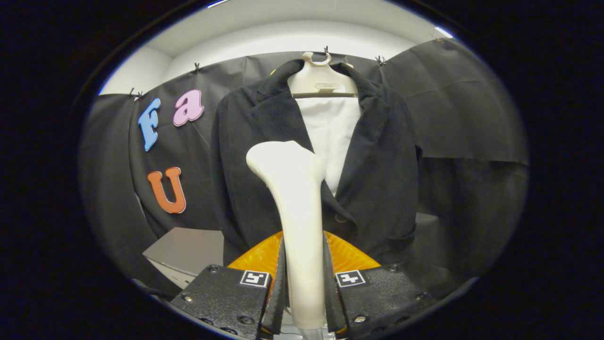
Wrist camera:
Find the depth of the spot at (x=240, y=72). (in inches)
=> 21.7
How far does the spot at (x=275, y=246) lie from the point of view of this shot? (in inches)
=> 4.2
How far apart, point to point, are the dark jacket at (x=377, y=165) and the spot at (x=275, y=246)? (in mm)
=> 212
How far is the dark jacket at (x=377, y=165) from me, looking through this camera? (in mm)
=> 237
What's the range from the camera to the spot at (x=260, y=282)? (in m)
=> 0.055
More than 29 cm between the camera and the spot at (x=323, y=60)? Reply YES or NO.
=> YES.
